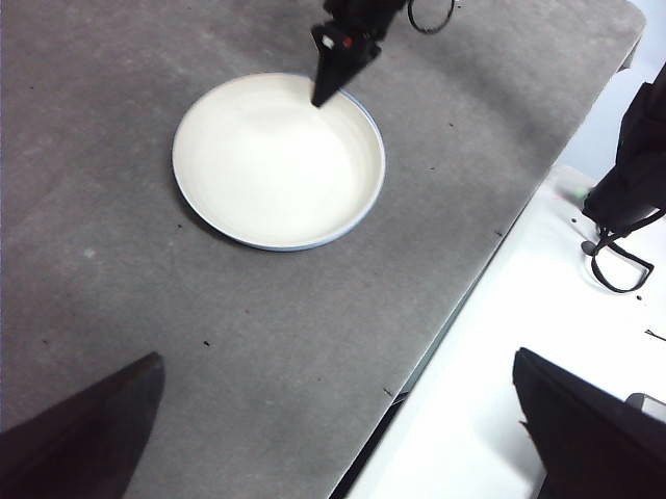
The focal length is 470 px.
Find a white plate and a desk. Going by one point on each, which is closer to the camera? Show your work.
White plate: pixel (276, 161), depth ≈ 50.5 cm
Desk: pixel (104, 260), depth ≈ 42.2 cm
Depths: 42.2 < 50.5
Closer: desk
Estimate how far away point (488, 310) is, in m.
0.46
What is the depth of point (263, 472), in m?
0.36
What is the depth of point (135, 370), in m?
0.11
